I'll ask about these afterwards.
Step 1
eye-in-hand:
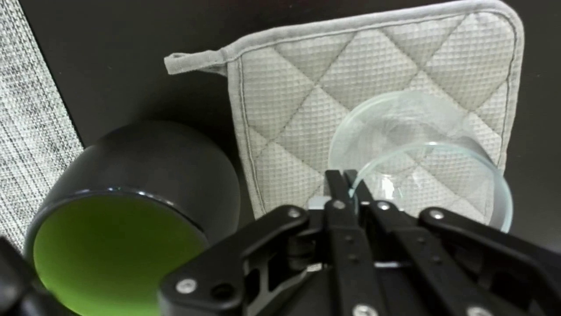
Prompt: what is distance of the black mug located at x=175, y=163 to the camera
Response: About 16.7 centimeters.

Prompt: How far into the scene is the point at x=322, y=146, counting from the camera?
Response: It's roughly 24.7 centimeters from the lens.

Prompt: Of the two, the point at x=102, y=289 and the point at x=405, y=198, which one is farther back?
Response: The farther one is the point at x=405, y=198.

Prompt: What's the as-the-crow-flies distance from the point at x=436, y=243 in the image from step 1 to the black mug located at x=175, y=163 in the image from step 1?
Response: Just about 12.5 centimeters.

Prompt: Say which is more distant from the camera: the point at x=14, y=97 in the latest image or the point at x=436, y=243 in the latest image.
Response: The more distant is the point at x=14, y=97 in the latest image.

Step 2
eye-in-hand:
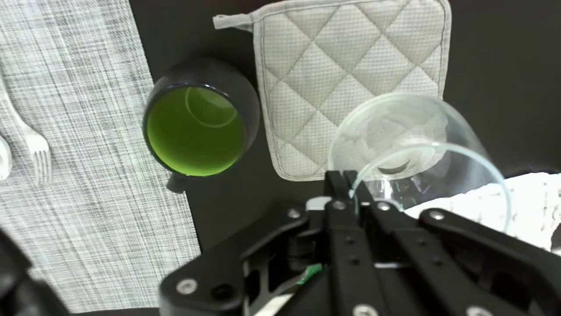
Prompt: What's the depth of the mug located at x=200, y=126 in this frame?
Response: 36.1 centimeters, roughly.

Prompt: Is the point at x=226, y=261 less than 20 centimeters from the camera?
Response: Yes

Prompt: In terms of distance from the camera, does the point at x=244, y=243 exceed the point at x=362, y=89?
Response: No

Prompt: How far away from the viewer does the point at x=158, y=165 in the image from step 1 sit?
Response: Roughly 15.9 centimeters from the viewpoint.

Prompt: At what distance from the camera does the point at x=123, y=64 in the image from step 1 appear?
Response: Somewhere near 21.9 centimeters.

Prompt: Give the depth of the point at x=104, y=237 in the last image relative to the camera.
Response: Roughly 44.5 centimeters.

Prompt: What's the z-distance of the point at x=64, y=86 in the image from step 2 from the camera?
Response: About 35.4 centimeters from the camera.

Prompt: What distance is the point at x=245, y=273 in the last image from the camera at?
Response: The camera is 9.5 centimeters from the point at x=245, y=273 in the last image.

